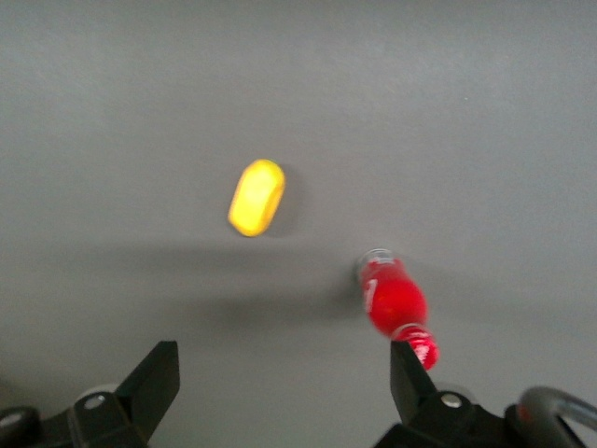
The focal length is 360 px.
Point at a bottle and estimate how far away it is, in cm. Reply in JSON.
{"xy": [395, 301], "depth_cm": 28.4}
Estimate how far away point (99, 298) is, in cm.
42.8
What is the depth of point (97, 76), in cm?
38.2
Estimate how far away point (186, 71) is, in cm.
37.9
